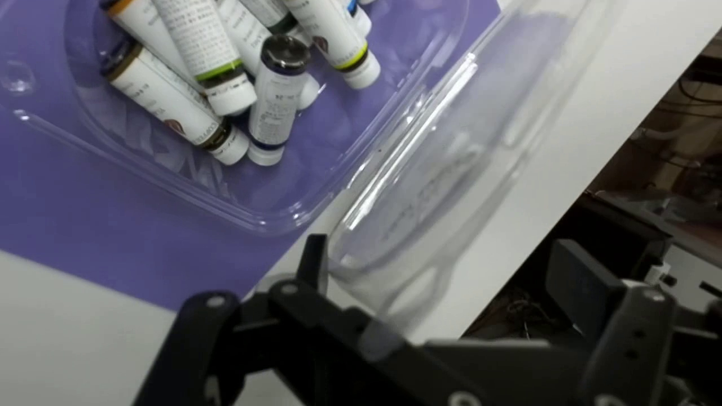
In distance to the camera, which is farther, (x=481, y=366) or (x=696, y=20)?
(x=696, y=20)

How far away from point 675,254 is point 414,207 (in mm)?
1582

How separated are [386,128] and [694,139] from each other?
231.7 cm

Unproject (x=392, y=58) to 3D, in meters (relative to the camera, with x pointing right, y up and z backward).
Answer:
(0.021, 0.103, -0.291)

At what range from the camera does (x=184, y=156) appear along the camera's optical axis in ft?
0.816

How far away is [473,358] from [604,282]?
61 millimetres

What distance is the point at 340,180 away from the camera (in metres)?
0.320

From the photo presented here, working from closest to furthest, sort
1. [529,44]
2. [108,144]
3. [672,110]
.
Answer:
[108,144], [529,44], [672,110]

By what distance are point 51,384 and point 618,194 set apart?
6.948 ft

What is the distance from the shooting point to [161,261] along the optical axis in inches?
10.79

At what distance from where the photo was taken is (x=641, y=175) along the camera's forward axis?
6.305 feet

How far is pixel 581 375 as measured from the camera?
79 millimetres

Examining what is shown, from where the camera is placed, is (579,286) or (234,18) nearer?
(579,286)

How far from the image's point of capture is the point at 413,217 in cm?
39.2

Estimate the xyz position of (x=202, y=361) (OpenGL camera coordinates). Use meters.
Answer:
(-0.034, -0.033, -0.087)

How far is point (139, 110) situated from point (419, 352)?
0.688ft

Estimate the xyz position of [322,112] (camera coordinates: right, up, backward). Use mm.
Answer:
(-28, 63, -282)

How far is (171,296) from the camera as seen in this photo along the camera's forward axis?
29.1 centimetres

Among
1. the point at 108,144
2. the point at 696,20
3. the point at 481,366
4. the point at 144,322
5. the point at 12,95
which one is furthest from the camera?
the point at 696,20

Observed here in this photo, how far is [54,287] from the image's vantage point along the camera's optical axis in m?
0.246

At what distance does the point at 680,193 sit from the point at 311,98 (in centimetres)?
246.4

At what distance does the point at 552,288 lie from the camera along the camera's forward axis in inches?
6.19
